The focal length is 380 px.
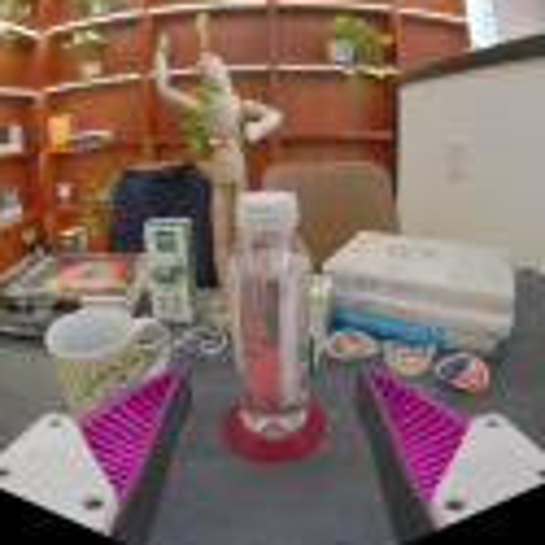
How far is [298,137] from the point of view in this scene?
2340 millimetres

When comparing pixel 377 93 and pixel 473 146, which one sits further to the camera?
pixel 377 93

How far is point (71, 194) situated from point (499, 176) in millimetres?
2696

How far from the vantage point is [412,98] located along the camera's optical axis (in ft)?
3.626

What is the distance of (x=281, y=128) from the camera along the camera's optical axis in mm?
2312

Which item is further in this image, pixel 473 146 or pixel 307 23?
pixel 307 23

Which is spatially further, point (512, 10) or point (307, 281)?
point (512, 10)

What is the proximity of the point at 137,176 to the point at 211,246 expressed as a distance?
316 mm

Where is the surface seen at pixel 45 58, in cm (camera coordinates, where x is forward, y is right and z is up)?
(196.8, -158.2, 141.2)

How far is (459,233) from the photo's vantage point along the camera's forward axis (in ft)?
2.923

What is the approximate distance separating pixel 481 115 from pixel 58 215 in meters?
2.710

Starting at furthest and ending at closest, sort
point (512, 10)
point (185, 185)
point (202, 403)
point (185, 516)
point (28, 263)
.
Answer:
point (512, 10) > point (185, 185) > point (28, 263) > point (202, 403) > point (185, 516)

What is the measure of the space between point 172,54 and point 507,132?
2.223 meters

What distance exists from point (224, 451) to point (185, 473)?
0.039 meters

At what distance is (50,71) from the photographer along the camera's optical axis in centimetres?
205.5

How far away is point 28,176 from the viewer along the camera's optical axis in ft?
7.725

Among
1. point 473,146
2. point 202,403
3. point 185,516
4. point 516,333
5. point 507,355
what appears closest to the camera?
point 185,516

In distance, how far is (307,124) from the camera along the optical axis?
7.568ft

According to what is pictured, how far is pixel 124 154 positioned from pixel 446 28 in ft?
8.078

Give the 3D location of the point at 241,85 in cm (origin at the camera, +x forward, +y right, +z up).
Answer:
(222.0, -19.6, 118.8)

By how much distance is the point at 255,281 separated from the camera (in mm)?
239

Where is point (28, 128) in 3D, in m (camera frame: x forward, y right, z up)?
(2.218, -1.798, 0.988)

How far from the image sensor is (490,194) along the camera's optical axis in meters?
0.725
